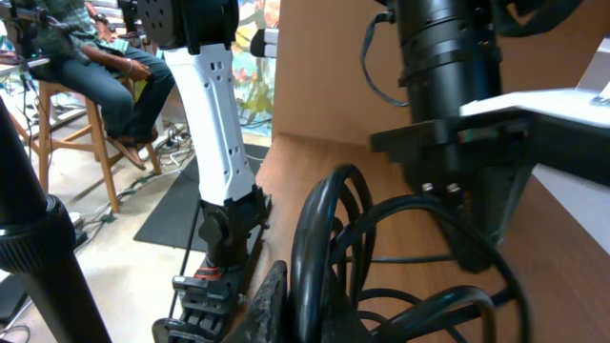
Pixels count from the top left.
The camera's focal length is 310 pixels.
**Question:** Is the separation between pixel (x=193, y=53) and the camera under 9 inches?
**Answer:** no

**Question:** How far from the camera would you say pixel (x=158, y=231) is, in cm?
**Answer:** Roughly 170.1 centimeters from the viewpoint.

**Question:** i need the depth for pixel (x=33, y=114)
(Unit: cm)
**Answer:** It's about 194.6 centimeters away.

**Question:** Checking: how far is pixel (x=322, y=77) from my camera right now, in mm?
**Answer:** I'd estimate 904 millimeters.

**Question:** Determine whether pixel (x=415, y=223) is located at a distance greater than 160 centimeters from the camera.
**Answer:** no

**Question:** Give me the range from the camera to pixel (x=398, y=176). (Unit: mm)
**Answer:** About 854 millimeters.

